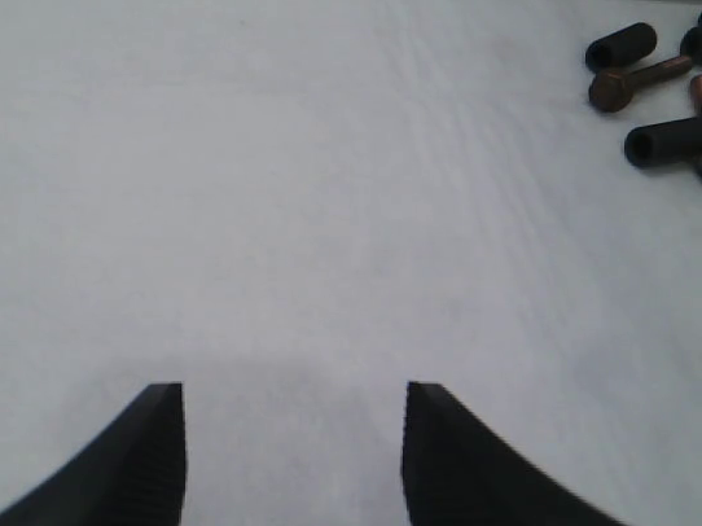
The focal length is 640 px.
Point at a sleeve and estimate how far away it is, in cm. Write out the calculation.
Location: (621, 44)
Endpoints: (585, 64), (656, 34)
Size in pixels = √((656 - 585)² + (64 - 34)²) = 77 px
Physical size ≈ 3.8 cm
Depth = focal length · physical size / size in pixels = 640 · 3.8 / 77 = 31.6 cm
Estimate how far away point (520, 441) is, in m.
0.203
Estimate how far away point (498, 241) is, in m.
0.251
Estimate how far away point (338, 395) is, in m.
0.203
